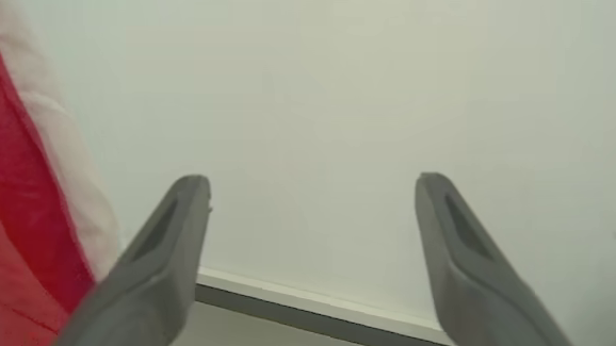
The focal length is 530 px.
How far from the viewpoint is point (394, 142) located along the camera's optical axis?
22.69 inches

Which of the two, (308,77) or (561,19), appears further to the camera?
(308,77)

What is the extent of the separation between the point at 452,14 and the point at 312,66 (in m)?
0.16

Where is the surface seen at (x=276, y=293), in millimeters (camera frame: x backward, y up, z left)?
(-730, -170, 44)

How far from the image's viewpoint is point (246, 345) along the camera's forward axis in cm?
73.3

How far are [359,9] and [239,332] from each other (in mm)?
487

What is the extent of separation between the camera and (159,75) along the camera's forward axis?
66.8 centimetres

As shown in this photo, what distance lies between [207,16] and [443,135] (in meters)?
0.30

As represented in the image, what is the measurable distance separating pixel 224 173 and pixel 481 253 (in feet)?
2.03

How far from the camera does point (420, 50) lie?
20.64 inches

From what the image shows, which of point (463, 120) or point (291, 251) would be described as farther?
point (291, 251)

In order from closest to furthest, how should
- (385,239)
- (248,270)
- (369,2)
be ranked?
1. (369,2)
2. (385,239)
3. (248,270)

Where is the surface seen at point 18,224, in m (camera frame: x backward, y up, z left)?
(-0.202, -0.020, 0.112)

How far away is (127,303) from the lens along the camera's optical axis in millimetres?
82

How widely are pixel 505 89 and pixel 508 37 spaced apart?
51 mm

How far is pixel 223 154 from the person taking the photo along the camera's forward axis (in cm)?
67.9

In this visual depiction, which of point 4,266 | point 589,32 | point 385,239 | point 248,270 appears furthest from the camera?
point 248,270

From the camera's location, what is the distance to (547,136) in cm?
50.7

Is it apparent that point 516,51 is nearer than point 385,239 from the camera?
Yes

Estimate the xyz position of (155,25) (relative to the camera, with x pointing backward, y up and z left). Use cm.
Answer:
(-64.1, 18.2, 18.7)

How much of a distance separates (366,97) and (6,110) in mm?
419

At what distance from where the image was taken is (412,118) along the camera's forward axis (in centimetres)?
55.6

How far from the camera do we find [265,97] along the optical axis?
2.030 ft
